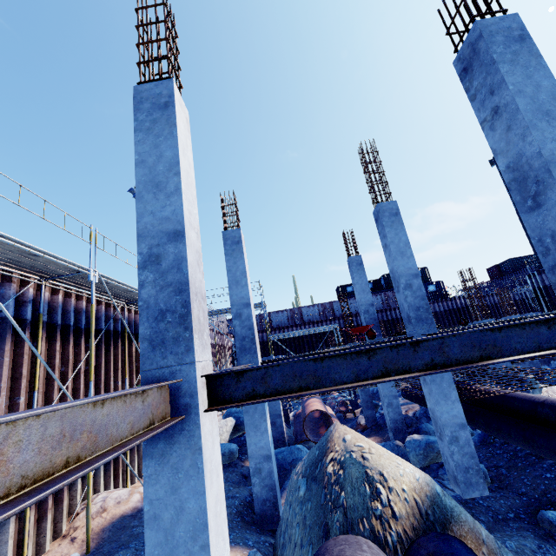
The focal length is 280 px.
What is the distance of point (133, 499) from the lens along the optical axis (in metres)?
7.98

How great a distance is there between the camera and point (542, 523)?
6.36 m

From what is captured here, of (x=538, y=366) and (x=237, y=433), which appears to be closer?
(x=237, y=433)

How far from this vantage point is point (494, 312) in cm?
3516

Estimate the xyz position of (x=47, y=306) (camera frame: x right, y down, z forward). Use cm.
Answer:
(-677, 83, 816)

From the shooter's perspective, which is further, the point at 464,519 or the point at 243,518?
the point at 243,518

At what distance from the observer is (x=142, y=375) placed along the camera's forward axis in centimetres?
297

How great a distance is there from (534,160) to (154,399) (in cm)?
513

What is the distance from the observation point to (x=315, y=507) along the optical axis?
14.4ft

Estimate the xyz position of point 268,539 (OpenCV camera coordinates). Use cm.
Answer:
(-20, 578, 615)

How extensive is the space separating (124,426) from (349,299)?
34.7 metres

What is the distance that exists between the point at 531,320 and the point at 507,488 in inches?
323

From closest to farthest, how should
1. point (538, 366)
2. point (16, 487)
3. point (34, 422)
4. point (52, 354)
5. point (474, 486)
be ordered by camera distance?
point (16, 487) < point (34, 422) < point (474, 486) < point (52, 354) < point (538, 366)

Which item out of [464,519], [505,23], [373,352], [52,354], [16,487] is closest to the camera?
[16,487]

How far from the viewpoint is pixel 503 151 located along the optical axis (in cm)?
387

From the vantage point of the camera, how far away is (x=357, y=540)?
2920mm

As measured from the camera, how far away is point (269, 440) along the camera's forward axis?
7215mm

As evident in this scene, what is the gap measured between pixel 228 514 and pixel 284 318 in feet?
92.7

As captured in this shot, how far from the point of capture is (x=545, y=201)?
134 inches

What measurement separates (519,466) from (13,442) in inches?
466

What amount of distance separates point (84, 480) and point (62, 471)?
9.87 metres

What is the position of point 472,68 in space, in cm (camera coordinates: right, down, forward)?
(291, -314, 416)

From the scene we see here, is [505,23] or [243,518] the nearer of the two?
[505,23]
